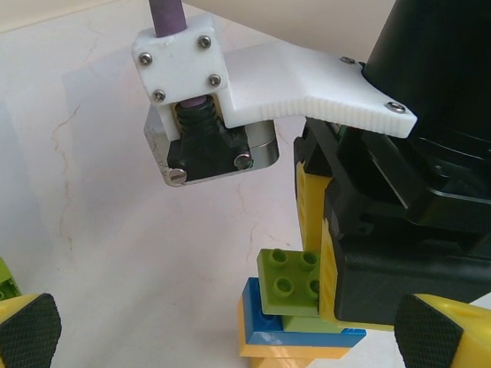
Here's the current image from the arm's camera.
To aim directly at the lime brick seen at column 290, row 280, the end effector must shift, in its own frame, down.
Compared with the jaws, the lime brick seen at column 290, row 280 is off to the right.
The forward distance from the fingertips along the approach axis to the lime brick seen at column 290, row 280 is 5.9 cm.
